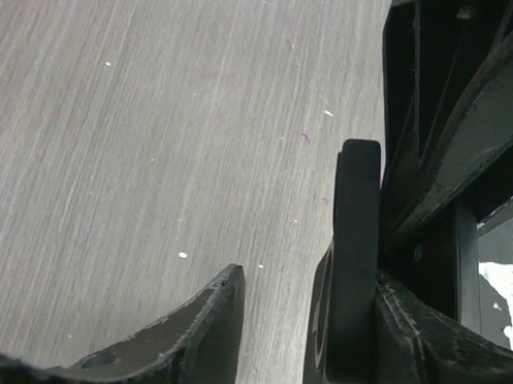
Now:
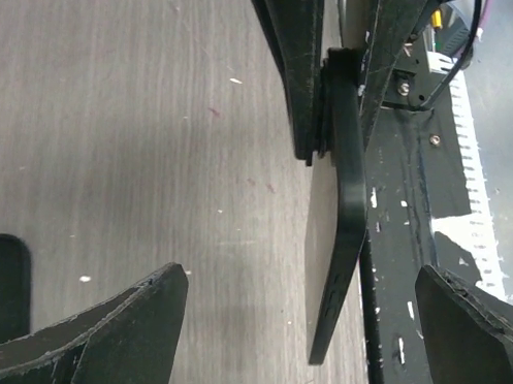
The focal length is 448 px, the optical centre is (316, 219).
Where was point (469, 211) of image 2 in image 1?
[512, 261]
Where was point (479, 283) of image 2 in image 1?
[508, 328]
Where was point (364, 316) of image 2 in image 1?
hidden
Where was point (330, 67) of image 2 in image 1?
moved
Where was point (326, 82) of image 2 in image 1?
moved
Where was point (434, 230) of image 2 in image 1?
[476, 273]
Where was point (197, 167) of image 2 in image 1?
[284, 181]
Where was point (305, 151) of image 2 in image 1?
moved
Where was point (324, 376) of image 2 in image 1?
hidden
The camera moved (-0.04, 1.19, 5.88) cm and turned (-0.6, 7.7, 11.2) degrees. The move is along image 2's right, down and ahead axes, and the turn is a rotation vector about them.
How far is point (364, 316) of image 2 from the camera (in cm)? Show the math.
Match in image 1: hidden, so can't triangulate
Depth: about 34.6 cm
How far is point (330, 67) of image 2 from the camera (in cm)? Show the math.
Match in image 1: it moved, so can't triangulate
Depth: about 13.3 cm
